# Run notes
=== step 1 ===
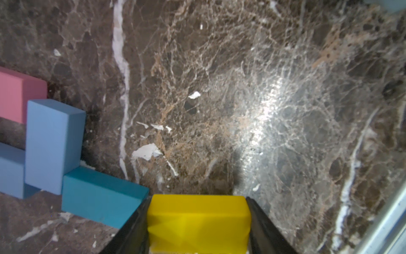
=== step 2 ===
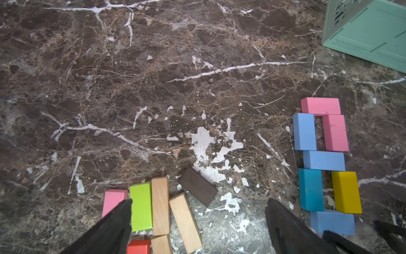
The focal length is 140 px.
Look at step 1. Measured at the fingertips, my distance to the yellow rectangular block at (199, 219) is 1.5 cm.
